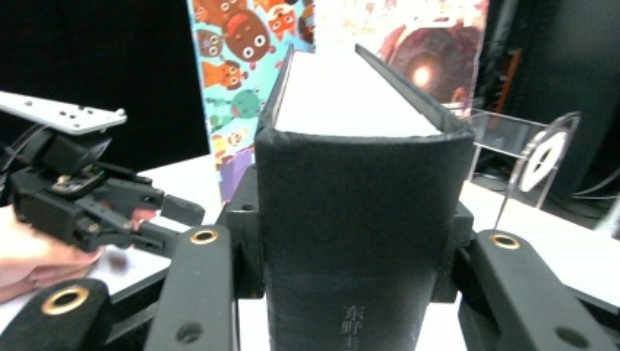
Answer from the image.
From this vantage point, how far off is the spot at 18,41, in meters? approximately 0.771 m
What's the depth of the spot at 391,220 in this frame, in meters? approximately 0.063 m
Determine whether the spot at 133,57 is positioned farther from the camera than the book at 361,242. yes
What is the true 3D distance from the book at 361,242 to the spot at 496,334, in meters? approximately 0.034 m
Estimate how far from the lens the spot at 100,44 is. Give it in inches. approximately 34.9 in
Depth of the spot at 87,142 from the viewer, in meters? approximately 0.242 m
